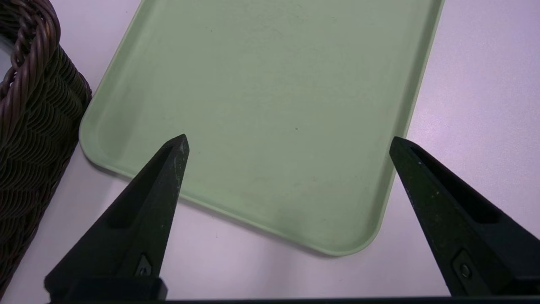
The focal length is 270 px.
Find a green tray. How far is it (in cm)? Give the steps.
Position in the image: (274, 84)
Edges: (116, 50), (407, 133)
Apparent size = √((407 - 116)² + (133 - 50)²) = 303 px
True size ≈ 27.4 cm
Distance from the camera = focal length · true size / apparent size = 270 · 27.4 / 303 = 24.4 cm
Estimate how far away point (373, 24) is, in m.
0.252
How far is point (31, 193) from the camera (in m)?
0.215
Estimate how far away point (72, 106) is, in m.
0.221
